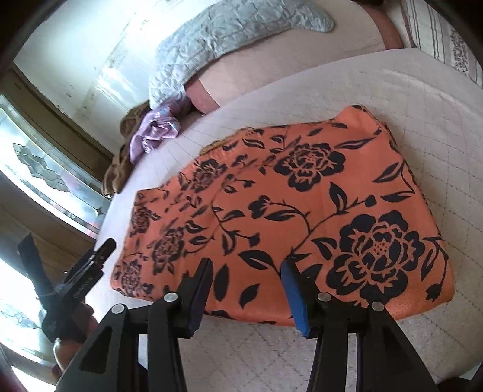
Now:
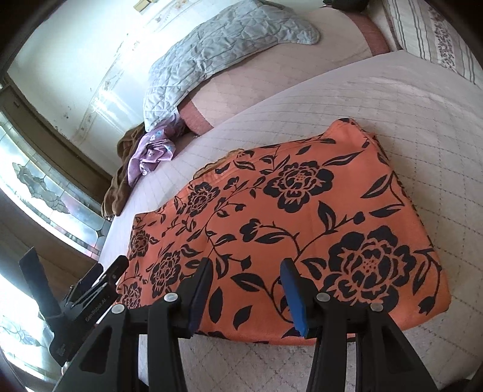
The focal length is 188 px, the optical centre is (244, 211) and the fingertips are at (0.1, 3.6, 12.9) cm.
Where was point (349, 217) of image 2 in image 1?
[360, 200]
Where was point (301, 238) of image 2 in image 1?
[311, 217]
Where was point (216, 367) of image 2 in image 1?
[217, 348]
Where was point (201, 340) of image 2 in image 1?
[203, 319]
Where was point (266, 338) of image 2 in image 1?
[273, 319]
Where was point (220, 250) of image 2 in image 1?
[227, 226]
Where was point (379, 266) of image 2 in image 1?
[389, 250]
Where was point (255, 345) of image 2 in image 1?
[260, 326]
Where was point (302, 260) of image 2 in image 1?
[312, 239]
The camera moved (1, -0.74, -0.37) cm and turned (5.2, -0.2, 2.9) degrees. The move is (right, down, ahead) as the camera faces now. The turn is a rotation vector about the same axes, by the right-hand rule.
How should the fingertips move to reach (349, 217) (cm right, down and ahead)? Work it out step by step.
In image 1: (360, 200)
Lens distortion: too large to triangulate
Depth by eye ~ 13.8 cm
Right of the camera ~ 8.7 cm
Down from the camera ~ 0.5 cm
From the fingertips = (right, down, depth) - fingertips = (8.7, 0.5, 13.8) - (0.1, 3.6, 12.9) = (8.6, -3.1, 0.9) cm
Would the fingertips close on that exact spot? no
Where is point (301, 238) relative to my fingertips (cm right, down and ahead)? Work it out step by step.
In image 1: (311, 217)
Lens distortion: too large to triangulate
Depth by eye ~ 15.6 cm
Right of the camera ~ 4.9 cm
Down from the camera ~ 2.4 cm
From the fingertips = (right, down, depth) - fingertips = (4.9, 2.4, 15.6) - (0.1, 3.6, 12.9) = (4.8, -1.2, 2.7) cm
Would the fingertips close on that exact spot? no
